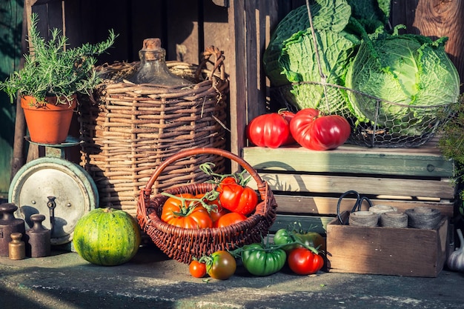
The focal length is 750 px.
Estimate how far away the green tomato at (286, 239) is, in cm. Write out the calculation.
Opposite edges: (276, 231), (296, 246)
Physical size ≈ 14.6 cm
Size in the image = √((296 − 276)² + (246 − 231)²) = 25 px
Depth = focal length × physical size / size in the image = 750 × 14.6 / 25 = 438.0 cm
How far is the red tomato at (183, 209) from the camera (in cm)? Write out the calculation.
Opposite edges: (160, 218), (211, 218)
Physical size ≈ 29.3 cm
Size in the image = 211 − 160 = 51 px
Depth = focal length × physical size / size in the image = 750 × 29.3 / 51 = 430.9 cm
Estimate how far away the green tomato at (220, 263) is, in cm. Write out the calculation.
Opposite edges: (222, 250), (222, 280)
Physical size ≈ 16.5 cm
Size in the image = 280 − 250 = 30 px
Depth = focal length × physical size / size in the image = 750 × 16.5 / 30 = 412.5 cm
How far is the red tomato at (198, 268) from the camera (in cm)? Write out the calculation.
Opposite edges: (197, 260), (197, 278)
Physical size ≈ 10.0 cm
Size in the image = 278 − 260 = 18 px
Depth = focal length × physical size / size in the image = 750 × 10.0 / 18 = 416.7 cm
